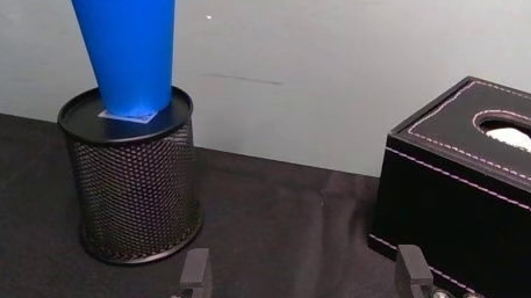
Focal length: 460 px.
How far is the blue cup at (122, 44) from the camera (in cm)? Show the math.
Actual size ≈ 5.0 cm
Edge pixels: (85, 44), (172, 44)
Apparent size = 172 - 85 = 87 px
Distance from the camera = focal length · actual size / apparent size = 460 · 5.0 / 87 = 26.4 cm
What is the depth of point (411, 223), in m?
0.292
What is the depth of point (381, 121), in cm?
65.3
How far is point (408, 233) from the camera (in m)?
0.297
